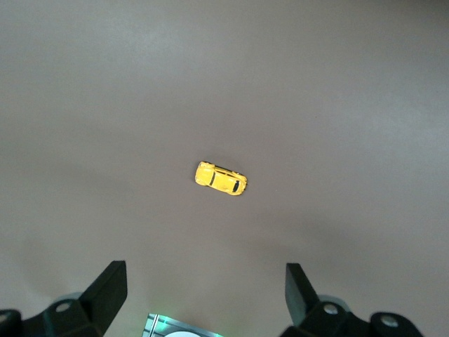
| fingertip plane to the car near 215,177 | 38.3 cm. |
